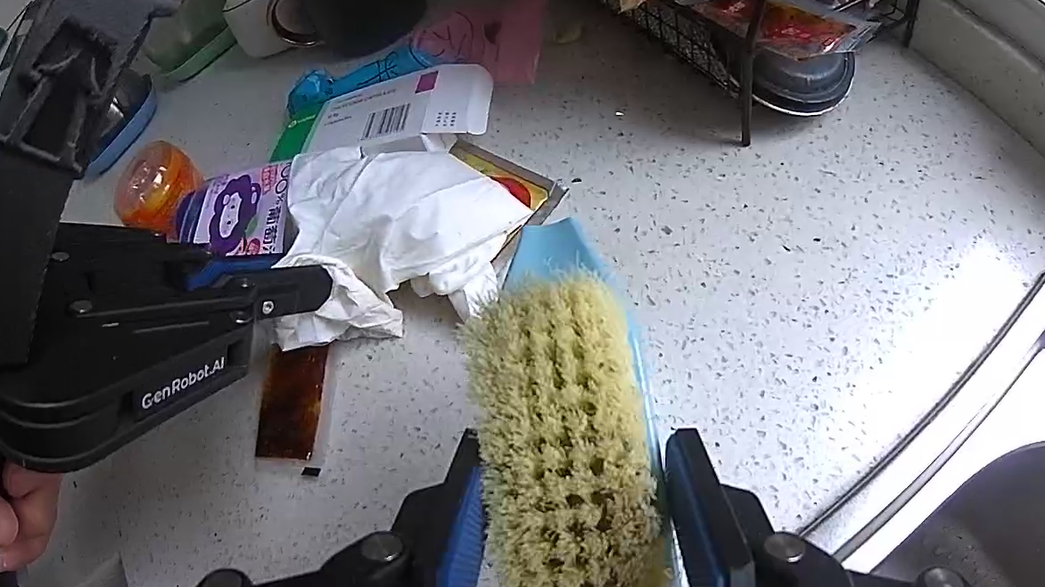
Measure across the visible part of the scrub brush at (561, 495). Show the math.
Real size ≈ 3.1 cm
Endpoints: (488, 509), (654, 478)
Apparent size = √((654 - 488)² + (509 - 478)²) = 169 px
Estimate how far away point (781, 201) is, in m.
0.232
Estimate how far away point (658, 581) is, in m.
0.087
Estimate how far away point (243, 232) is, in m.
0.220
